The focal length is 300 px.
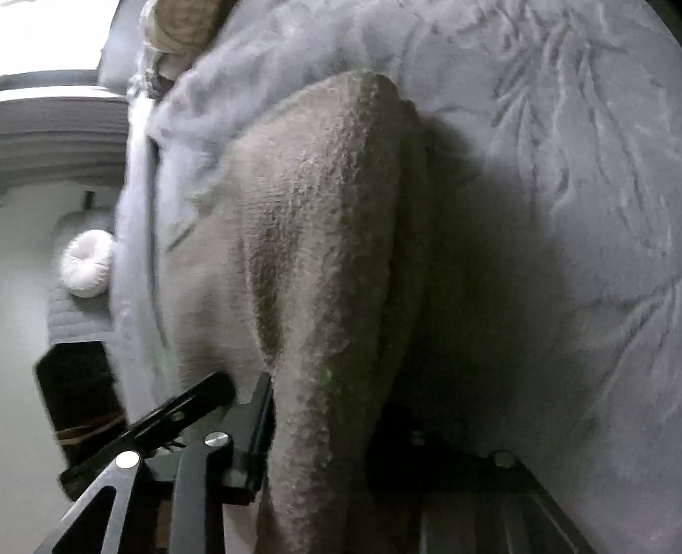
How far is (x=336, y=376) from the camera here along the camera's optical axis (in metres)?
0.067

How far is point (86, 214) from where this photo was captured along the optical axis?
1373 mm

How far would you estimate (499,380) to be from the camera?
7.5cm

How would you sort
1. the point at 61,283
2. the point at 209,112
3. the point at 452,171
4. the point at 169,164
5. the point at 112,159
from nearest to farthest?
the point at 452,171, the point at 209,112, the point at 169,164, the point at 61,283, the point at 112,159

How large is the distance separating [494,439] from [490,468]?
15 mm

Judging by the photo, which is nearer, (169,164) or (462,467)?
(462,467)

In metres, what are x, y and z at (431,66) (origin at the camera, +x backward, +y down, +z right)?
(-0.082, -0.073, 0.033)

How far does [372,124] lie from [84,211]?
2.153 m

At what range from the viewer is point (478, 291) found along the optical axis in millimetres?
80

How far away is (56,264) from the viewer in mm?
1128

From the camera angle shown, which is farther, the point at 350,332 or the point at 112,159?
the point at 112,159

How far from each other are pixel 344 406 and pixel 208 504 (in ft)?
0.130

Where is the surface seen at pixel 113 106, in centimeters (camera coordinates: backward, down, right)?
(-116.4, -105.9, -128.5)

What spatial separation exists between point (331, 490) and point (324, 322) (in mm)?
42

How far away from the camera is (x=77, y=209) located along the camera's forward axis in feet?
4.898

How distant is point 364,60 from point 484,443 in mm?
146

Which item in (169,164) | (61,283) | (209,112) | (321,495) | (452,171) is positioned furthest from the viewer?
(61,283)

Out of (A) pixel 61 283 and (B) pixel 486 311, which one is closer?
(B) pixel 486 311

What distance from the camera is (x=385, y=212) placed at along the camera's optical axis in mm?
73

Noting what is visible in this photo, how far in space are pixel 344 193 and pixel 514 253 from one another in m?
0.049

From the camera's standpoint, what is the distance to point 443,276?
0.288 feet

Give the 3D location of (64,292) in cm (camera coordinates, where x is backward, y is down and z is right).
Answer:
(-108.7, 3.9, -146.0)

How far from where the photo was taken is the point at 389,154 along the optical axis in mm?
73
